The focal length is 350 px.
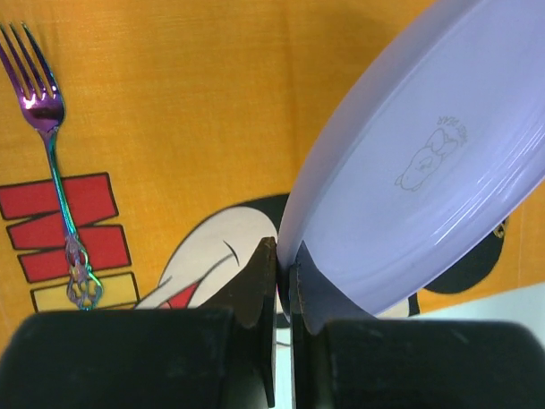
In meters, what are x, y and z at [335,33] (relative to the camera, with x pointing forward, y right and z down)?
(0.267, 0.048, -0.132)

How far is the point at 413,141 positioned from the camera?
143 mm

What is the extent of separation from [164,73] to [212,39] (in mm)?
42

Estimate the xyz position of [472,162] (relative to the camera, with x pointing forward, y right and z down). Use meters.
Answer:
(0.180, 0.105, -0.022)

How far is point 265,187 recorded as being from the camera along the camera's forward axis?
28.2cm

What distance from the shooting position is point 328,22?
26.4cm

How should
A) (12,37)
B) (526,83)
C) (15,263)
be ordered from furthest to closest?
(15,263)
(12,37)
(526,83)

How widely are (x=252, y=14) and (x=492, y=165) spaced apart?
189 millimetres

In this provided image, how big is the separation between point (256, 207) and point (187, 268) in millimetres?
75

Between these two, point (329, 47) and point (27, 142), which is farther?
point (329, 47)

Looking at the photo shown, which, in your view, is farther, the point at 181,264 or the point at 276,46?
the point at 181,264

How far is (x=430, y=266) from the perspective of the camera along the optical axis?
8.36 inches

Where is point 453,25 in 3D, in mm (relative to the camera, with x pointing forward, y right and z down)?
(83, 44, -44)

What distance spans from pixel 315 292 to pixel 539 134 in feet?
0.583

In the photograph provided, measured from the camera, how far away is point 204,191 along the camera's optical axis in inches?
10.76

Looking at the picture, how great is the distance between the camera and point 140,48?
0.792ft

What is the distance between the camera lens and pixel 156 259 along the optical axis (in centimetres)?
27.9

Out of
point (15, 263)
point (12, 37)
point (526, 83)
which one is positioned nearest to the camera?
point (526, 83)

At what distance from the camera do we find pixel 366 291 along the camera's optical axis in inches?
7.80

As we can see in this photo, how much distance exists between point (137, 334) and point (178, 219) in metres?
0.250

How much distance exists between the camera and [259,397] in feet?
0.225
